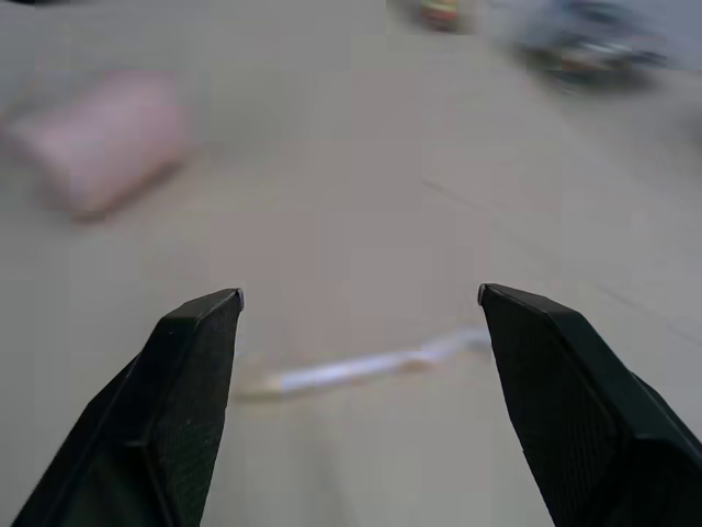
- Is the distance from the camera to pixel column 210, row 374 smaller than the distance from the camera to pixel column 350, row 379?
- yes
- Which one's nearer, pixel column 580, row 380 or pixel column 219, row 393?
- pixel column 580, row 380
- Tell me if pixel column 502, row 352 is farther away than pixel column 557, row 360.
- yes
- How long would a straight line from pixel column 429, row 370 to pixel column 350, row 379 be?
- approx. 1.7 inches
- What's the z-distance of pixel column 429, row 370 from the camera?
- approx. 9.1 inches
